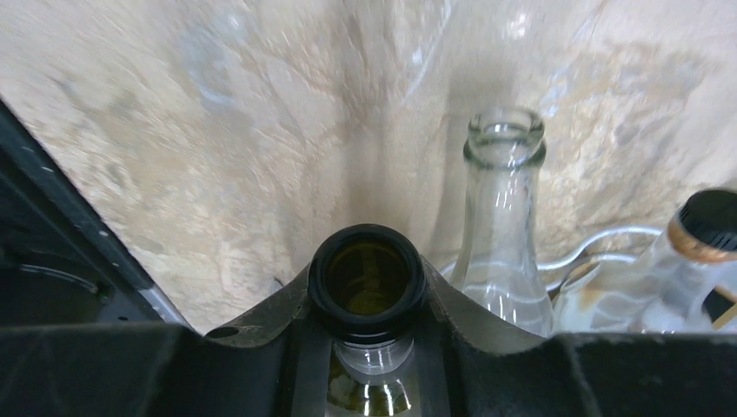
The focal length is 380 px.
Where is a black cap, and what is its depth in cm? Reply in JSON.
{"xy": [707, 215], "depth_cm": 15.8}
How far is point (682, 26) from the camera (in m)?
0.149
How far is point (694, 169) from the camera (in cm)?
21.7
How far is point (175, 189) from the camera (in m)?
0.190
